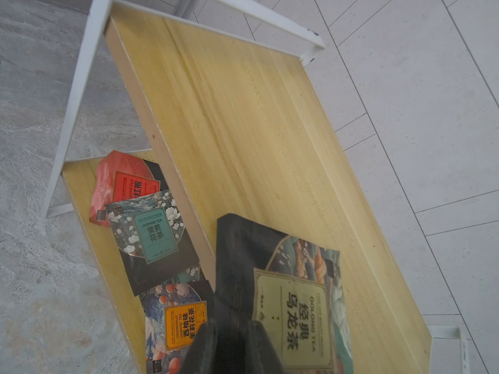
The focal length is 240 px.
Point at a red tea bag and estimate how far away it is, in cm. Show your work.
Pixel: (117, 188)
Edges: (91, 201), (151, 162)
Span in the image = sqrt((151 - 91)^2 + (201 - 162)^2) = 72 px
True span: about 7.7 cm
Distance = focal length * true span / span in the image = 240 * 7.7 / 72 = 25.7 cm
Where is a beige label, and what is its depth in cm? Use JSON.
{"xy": [297, 313], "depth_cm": 12.2}
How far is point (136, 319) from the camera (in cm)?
23.5
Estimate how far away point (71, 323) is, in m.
0.33
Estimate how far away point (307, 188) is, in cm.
17.1
